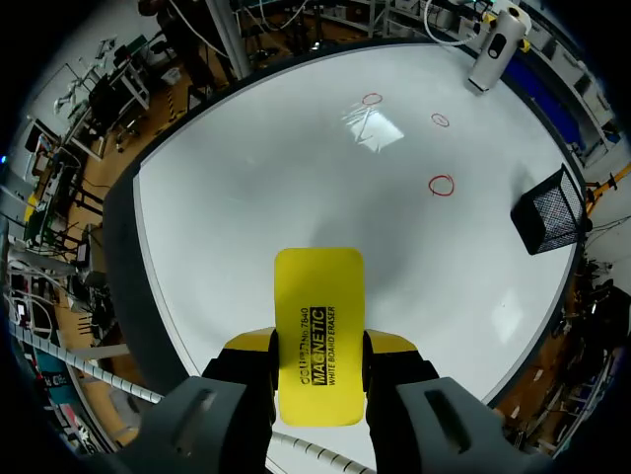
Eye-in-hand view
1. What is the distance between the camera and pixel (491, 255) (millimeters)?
179
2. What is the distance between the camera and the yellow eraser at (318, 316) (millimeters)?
96
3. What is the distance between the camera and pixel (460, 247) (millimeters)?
185
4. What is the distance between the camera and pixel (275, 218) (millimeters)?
204
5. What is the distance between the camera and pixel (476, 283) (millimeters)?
174
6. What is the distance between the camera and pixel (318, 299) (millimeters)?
98
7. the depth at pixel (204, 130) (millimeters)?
247
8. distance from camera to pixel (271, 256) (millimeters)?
196
